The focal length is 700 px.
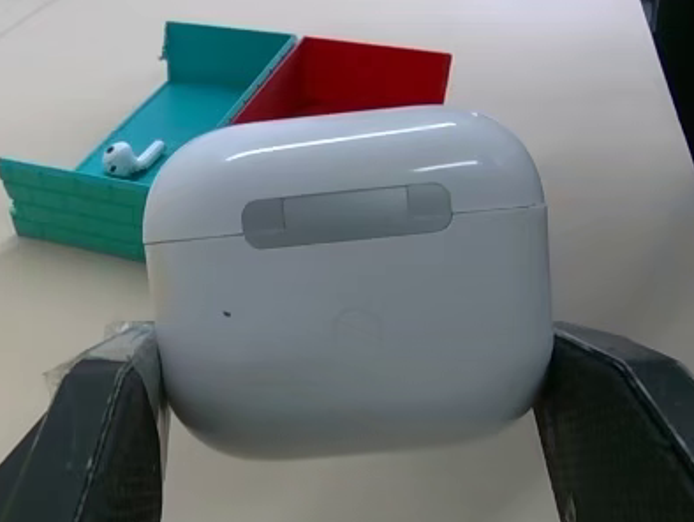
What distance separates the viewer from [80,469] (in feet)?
0.20

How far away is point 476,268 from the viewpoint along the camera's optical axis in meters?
0.09

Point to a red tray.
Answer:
(351,80)

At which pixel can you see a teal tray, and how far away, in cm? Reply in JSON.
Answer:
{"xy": [150, 134], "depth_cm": 34.2}

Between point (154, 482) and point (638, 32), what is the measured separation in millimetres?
520

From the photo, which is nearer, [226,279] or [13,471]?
[13,471]

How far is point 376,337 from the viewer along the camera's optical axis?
0.286 ft

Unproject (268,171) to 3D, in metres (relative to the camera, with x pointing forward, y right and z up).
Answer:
(0.086, -0.010, 0.011)

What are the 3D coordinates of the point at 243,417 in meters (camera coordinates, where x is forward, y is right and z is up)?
(0.088, -0.013, -0.020)

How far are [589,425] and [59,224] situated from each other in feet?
0.76

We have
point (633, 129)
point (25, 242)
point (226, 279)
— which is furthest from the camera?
point (633, 129)

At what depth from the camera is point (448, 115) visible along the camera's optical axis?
90 millimetres

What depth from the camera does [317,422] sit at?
88mm

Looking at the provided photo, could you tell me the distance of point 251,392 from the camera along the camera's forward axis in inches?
3.43

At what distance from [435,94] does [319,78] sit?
0.06m

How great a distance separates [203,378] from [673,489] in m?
0.05

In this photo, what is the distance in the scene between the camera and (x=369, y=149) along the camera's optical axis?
0.287ft

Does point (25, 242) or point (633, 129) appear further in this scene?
point (633, 129)

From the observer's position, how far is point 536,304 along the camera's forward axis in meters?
0.09
